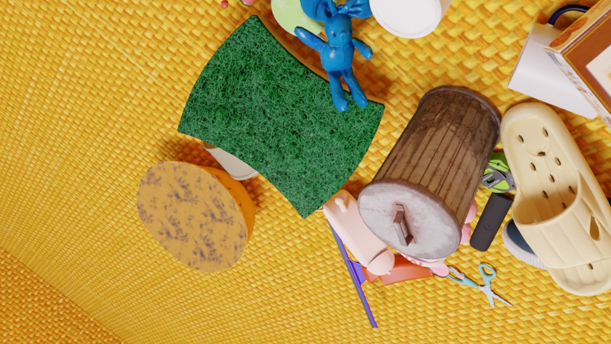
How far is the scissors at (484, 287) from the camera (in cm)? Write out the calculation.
Edge pixels: (450, 266), (511, 305)
Actual size across the line of sight ≈ 12.8 cm
Size in the image = √((511 − 450)² + (305 − 266)²) = 72 px
Focal length ≈ 590 px
Distance = focal length × actual size / size in the image = 590 × 12.8 / 72 = 104.9 cm
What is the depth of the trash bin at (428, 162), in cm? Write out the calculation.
Edge pixels: (486, 99), (390, 246)
Actual size across the line of sight ≈ 22.5 cm
Size in the image = √((486 − 390)² + (246 − 99)²) = 176 px
Distance = focal length × actual size / size in the image = 590 × 22.5 / 176 = 75.4 cm
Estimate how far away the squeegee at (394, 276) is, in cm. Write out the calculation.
Edge pixels: (331, 228), (433, 275)
Actual size across the line of sight ≈ 21.1 cm
Size in the image = √((433 − 331)² + (275 − 228)²) = 112 px
Distance = focal length × actual size / size in the image = 590 × 21.1 / 112 = 111.2 cm
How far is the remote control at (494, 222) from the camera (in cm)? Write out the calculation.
Edge pixels: (504, 193), (475, 249)
Actual size across the line of sight ≈ 9.8 cm
Size in the image = √((504 − 475)² + (249 − 193)²) = 63 px
Distance = focal length × actual size / size in the image = 590 × 9.8 / 63 = 91.8 cm
